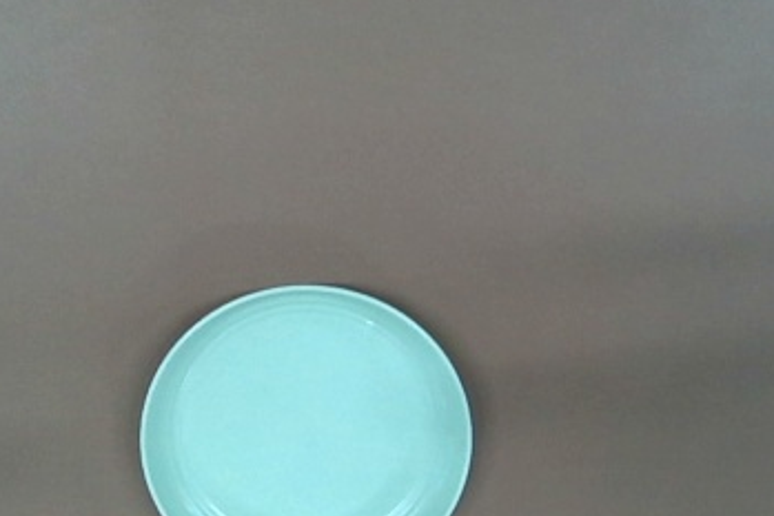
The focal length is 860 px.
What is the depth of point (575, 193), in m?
0.504
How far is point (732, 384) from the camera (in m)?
0.534
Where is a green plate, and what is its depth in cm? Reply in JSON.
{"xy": [307, 439], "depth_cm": 53.4}
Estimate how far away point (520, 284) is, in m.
0.517
